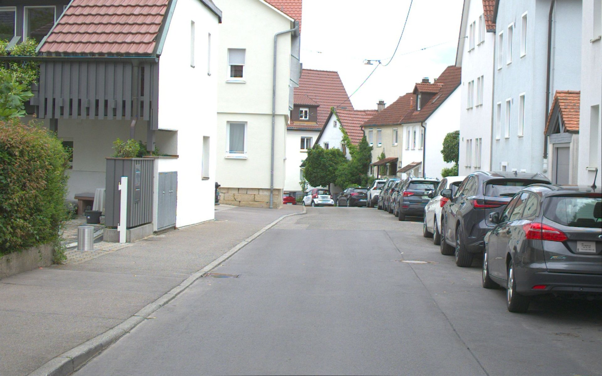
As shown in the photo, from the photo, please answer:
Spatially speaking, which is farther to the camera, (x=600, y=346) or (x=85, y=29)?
(x=85, y=29)

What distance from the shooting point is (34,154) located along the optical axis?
13.4 meters

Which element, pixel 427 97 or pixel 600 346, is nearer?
pixel 600 346

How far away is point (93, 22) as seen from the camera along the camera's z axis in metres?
24.0

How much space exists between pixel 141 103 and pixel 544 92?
16360mm

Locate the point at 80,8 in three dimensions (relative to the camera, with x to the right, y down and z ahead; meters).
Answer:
(-5.01, -3.99, 24.57)

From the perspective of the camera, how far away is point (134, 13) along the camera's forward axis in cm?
2397

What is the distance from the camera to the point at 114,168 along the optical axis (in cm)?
2550

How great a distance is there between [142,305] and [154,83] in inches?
458

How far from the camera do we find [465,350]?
941 cm

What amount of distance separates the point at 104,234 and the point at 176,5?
5.58 metres

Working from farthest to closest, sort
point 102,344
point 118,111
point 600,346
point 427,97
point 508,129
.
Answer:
point 427,97 → point 508,129 → point 118,111 → point 600,346 → point 102,344

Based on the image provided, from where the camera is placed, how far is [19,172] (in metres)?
13.0

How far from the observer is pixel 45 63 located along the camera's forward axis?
23.7 m

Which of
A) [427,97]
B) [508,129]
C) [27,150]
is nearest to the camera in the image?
[27,150]

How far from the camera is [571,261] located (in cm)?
1136

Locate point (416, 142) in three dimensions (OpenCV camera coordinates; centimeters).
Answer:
(852, -300, 7761)

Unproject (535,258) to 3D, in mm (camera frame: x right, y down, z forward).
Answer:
(2517, 786, 11447)

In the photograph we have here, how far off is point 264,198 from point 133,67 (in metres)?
20.8

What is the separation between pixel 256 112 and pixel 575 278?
32.5 m

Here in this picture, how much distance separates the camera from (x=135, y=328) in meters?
10.2

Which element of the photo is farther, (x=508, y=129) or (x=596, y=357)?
(x=508, y=129)

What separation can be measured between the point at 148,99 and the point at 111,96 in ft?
2.88
